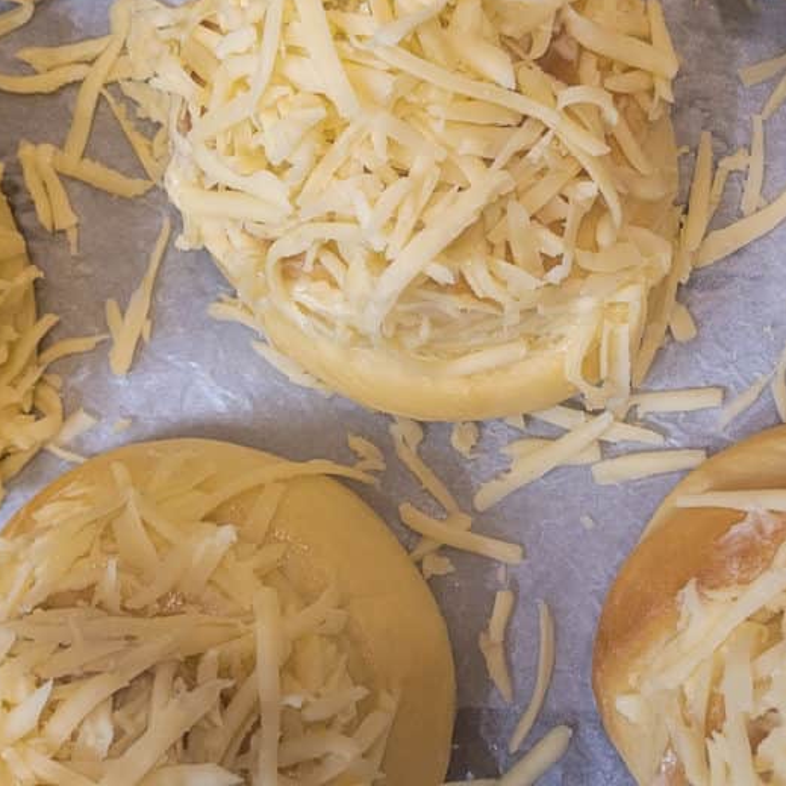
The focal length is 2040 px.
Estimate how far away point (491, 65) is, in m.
0.295
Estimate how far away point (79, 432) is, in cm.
35.3
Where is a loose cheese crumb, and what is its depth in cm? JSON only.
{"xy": [137, 309], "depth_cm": 35.2}
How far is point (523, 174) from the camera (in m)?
0.302
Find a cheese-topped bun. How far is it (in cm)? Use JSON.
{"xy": [432, 134], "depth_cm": 29.7}
